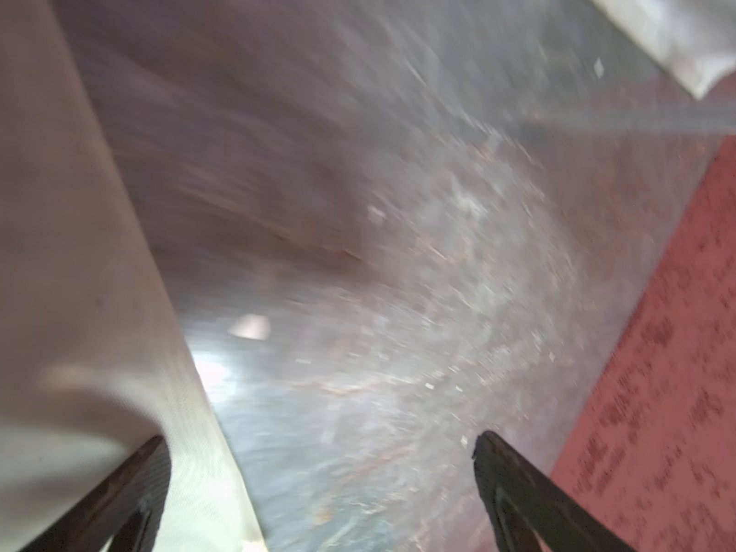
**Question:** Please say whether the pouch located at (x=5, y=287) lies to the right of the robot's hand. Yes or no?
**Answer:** no

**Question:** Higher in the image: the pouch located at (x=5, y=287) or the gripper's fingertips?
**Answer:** the pouch located at (x=5, y=287)

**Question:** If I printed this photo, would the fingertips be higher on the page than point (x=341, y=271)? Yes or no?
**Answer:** no

